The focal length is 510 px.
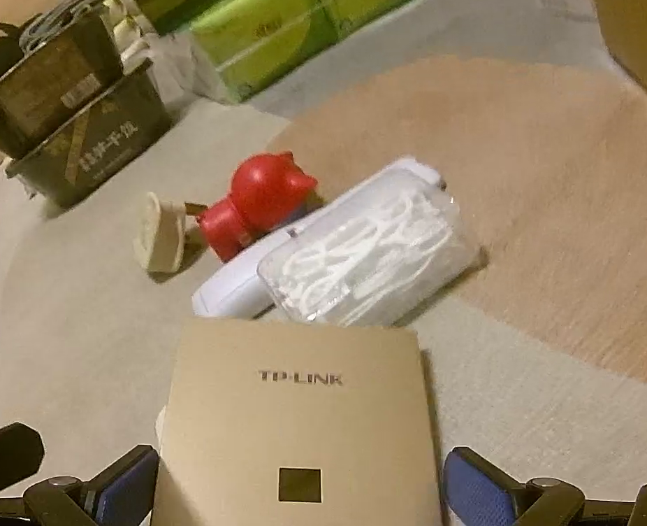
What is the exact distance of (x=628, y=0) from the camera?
0.212m

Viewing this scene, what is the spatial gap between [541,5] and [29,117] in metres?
0.498

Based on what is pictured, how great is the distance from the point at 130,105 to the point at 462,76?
1.146 feet

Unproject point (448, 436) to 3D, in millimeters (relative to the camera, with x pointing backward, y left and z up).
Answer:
(-165, -42, -57)

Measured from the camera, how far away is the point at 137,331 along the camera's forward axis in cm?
29.3

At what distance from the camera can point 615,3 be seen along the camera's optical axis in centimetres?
23.4

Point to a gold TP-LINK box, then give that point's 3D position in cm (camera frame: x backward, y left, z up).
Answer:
(301, 461), at (-12.6, 0.5, -5.0)

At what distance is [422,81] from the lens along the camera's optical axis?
362 mm

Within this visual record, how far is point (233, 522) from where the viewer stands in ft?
0.375

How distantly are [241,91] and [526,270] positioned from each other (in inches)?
14.59

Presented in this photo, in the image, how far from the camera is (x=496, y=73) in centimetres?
32.7

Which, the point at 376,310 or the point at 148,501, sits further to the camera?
the point at 376,310

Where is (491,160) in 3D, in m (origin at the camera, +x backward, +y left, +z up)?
(-0.261, -0.087, 0.055)

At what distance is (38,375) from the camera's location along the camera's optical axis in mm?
314

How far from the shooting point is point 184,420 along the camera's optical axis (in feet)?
0.437

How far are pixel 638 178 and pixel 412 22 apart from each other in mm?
329

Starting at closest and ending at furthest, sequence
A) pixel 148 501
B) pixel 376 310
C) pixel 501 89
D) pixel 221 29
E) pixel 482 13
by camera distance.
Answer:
pixel 148 501 < pixel 376 310 < pixel 501 89 < pixel 482 13 < pixel 221 29

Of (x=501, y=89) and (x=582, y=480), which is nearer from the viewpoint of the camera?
(x=582, y=480)
